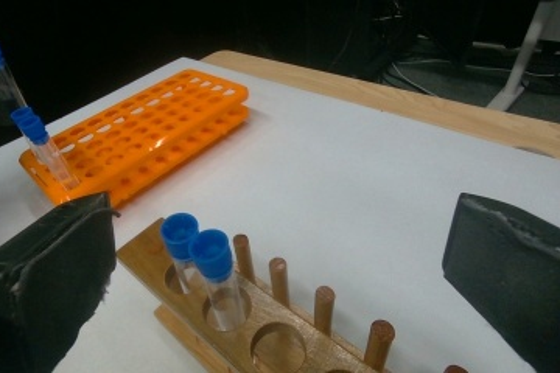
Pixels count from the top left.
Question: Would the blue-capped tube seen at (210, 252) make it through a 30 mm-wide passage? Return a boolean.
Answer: true

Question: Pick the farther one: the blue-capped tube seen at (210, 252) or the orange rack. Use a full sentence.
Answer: Of the blue-capped tube seen at (210, 252) and the orange rack, the camera is farther from the orange rack.

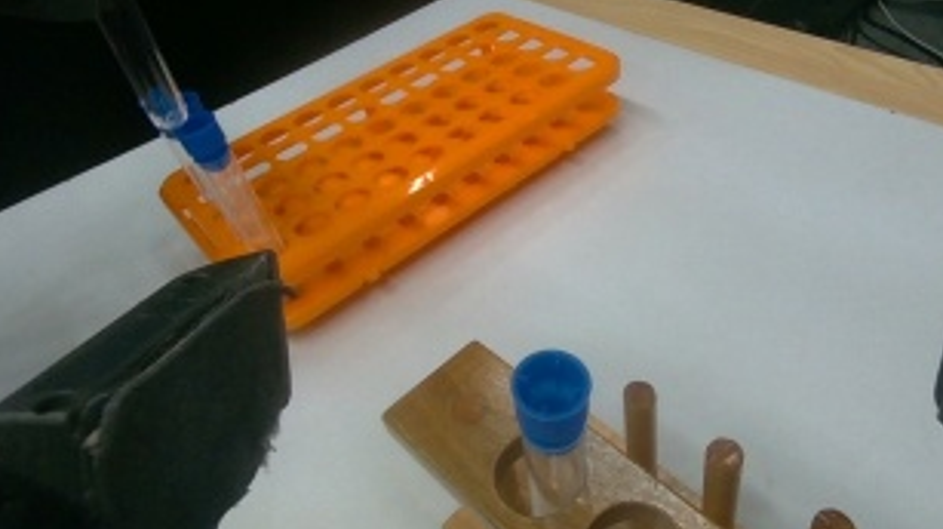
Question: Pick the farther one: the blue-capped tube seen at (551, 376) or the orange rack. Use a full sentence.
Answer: Of the blue-capped tube seen at (551, 376) and the orange rack, the camera is farther from the orange rack.

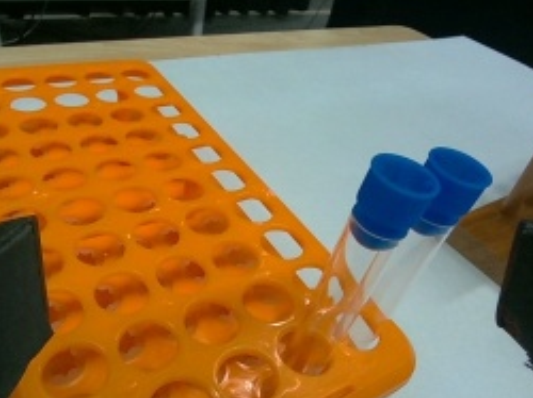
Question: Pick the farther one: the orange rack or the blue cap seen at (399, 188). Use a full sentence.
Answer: Of the orange rack and the blue cap seen at (399, 188), the camera is farther from the orange rack.

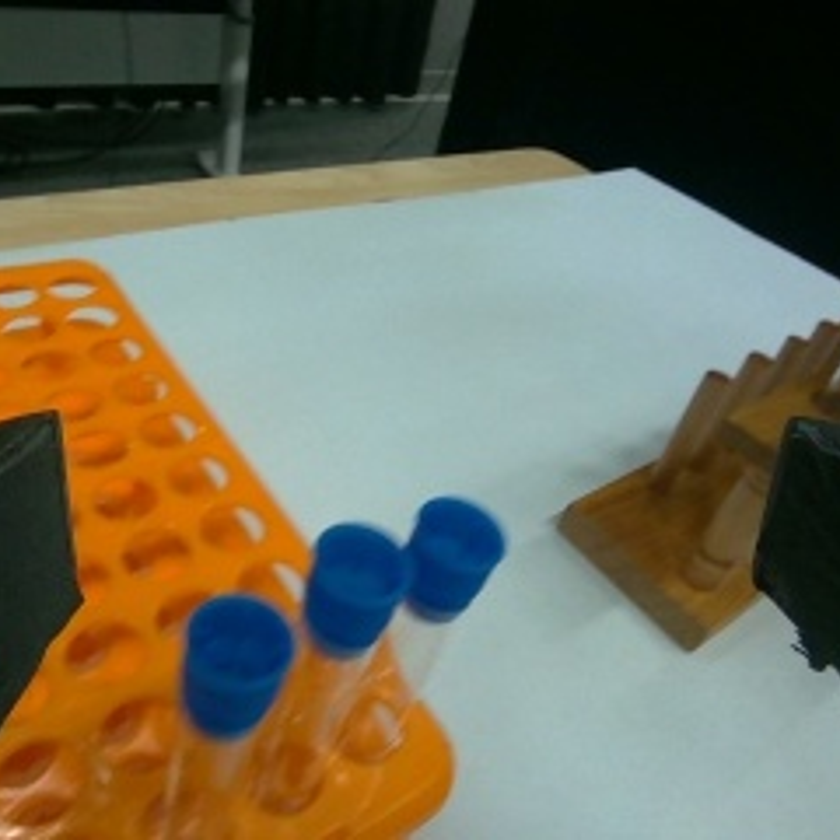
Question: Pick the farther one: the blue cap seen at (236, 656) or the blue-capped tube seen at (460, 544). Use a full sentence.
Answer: Of the blue cap seen at (236, 656) and the blue-capped tube seen at (460, 544), the camera is farther from the blue-capped tube.

